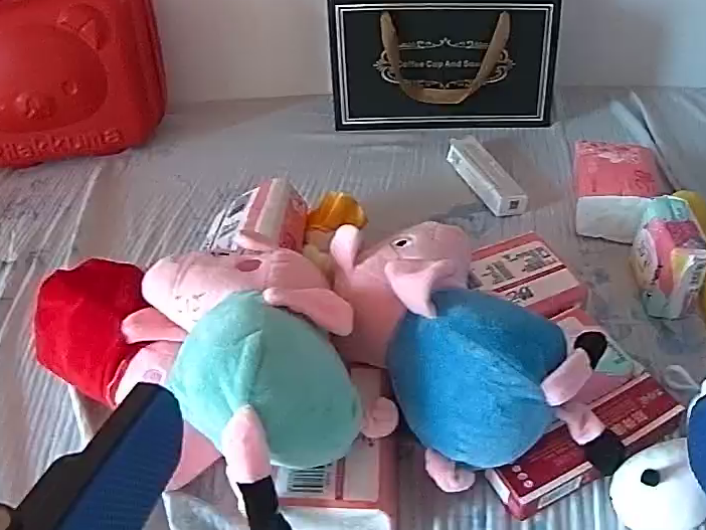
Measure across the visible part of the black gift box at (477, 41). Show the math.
Real size ≈ 27.8 cm
Edges: (330, 47), (557, 39)
Size in pixels = √((557 − 330)² + (47 − 39)²) = 227 px
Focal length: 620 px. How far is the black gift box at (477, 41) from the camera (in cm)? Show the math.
Distance from the camera = focal length × real size ÷ size in pixels = 620 × 27.8 ÷ 227 = 75.9 cm
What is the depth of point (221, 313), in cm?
32.9
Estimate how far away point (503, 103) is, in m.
0.782
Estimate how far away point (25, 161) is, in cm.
69.9
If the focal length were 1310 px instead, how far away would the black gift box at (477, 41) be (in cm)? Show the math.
Distance from the camera = focal length × real size ÷ size in pixels = 1310 × 27.8 ÷ 227 = 160.4 cm
